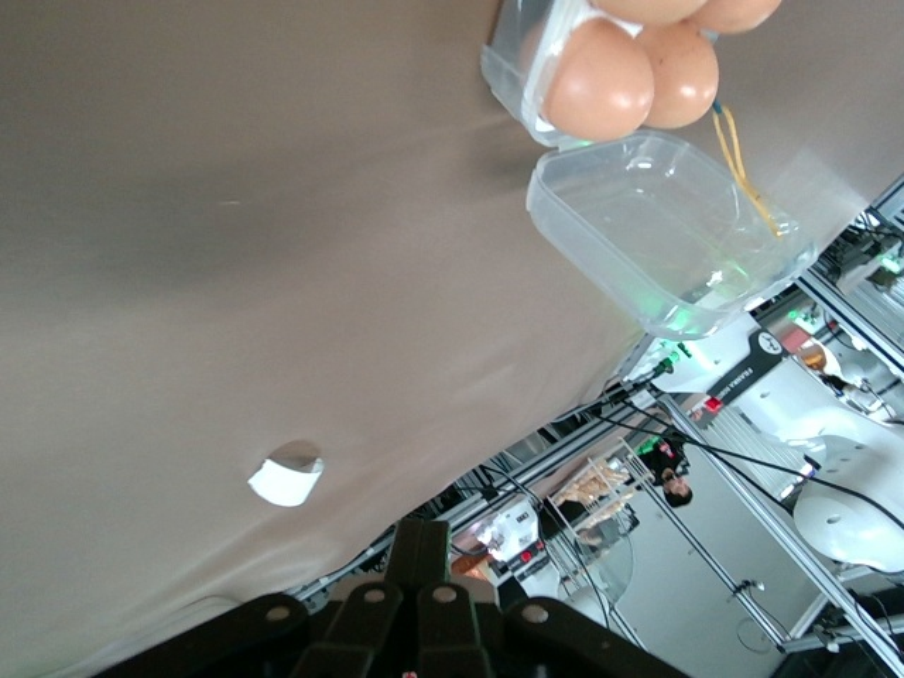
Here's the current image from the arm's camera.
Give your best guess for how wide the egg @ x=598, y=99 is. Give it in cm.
3.8cm, roughly.

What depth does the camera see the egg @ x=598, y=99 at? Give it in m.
Its depth is about 0.201m.

